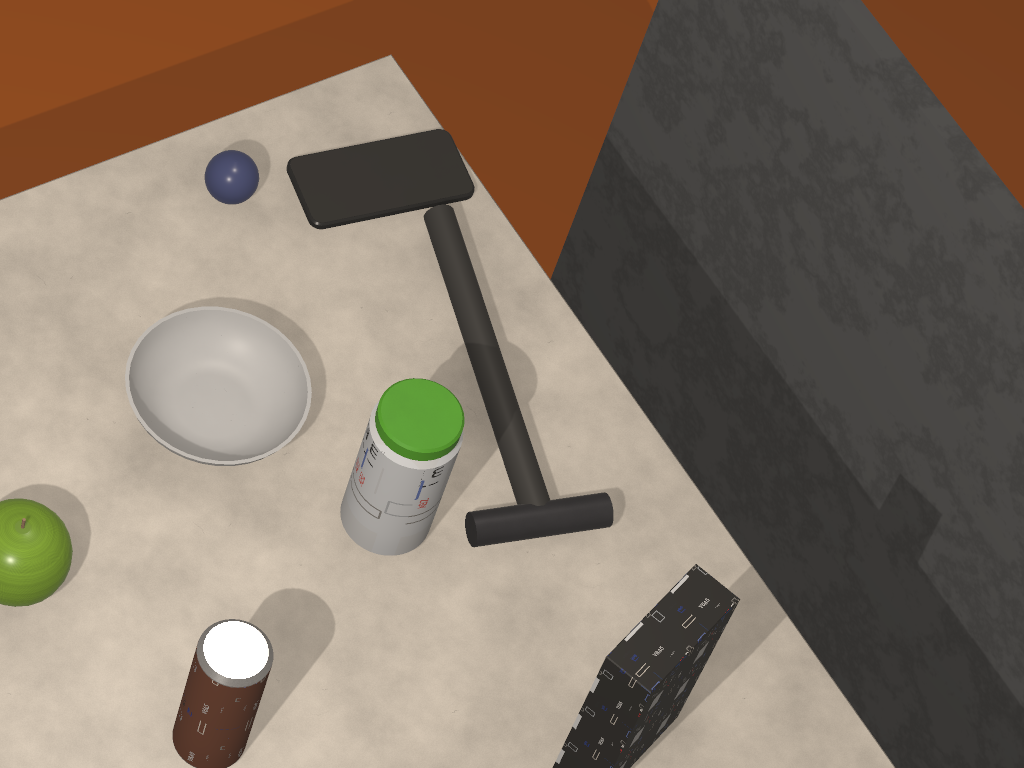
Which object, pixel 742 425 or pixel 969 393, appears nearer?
pixel 969 393

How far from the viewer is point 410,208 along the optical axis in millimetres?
2845

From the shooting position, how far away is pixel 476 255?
2841 millimetres

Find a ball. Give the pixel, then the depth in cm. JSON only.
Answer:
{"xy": [231, 177], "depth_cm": 278.4}

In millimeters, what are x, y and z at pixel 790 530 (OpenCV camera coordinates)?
(256, 135, 3288)

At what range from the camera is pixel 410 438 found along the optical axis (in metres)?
2.552

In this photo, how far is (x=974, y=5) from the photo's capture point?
393.5 centimetres

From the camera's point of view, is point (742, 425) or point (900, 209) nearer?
point (900, 209)

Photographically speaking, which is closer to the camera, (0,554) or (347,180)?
(0,554)

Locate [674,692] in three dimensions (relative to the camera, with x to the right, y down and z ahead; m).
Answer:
(0.115, 0.219, 2.541)

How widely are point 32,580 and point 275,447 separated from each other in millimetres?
231

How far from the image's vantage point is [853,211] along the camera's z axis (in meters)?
3.010

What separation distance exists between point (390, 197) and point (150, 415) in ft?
0.967

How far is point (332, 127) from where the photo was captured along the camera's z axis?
288.0cm

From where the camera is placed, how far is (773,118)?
306.2 centimetres

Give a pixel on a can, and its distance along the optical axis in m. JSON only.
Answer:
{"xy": [222, 694], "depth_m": 2.445}

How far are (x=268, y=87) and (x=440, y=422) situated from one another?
1.165 meters

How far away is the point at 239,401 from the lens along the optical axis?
2.713m

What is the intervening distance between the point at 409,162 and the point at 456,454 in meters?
0.370
